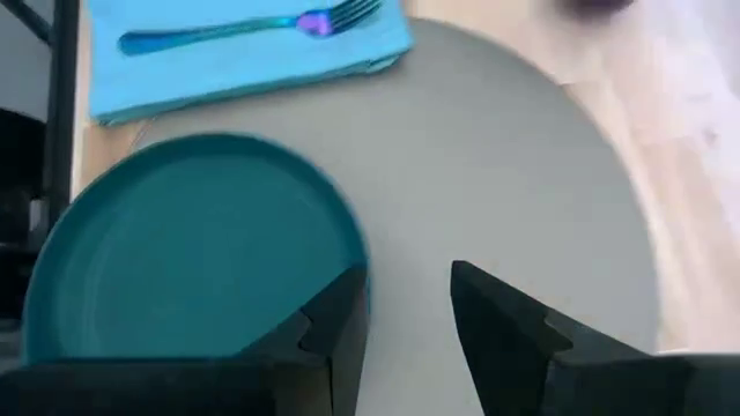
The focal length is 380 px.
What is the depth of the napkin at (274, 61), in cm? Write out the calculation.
Actual size ~ 22.8 cm
Opposite edges: (93, 61), (393, 61)
Size in the image = 393 - 93 = 300 px
Depth = focal length * actual size / size in the image = 380 * 22.8 / 300 = 28.9 cm
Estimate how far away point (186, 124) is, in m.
0.276
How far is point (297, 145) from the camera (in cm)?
27.2
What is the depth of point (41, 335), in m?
0.210
